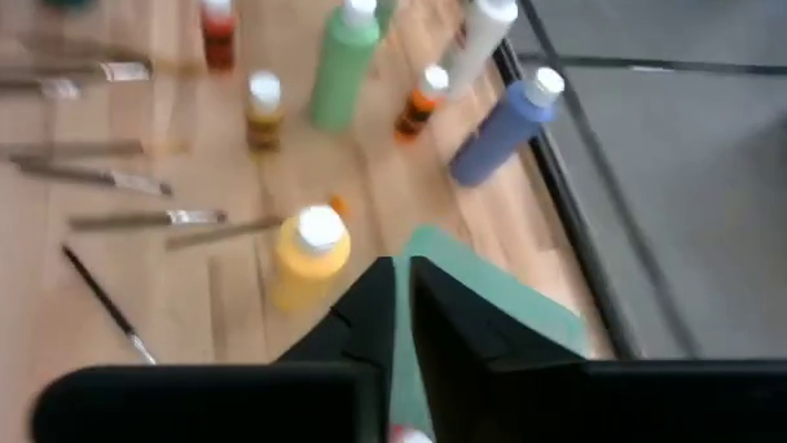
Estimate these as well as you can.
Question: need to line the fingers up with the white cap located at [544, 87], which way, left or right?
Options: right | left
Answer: right

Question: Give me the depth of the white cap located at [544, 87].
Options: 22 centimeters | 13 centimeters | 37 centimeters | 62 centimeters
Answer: 37 centimeters

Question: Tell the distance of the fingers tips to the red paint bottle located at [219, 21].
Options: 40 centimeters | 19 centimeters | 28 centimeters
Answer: 40 centimeters

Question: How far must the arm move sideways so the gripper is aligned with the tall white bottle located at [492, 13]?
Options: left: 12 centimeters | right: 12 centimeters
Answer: right: 12 centimeters

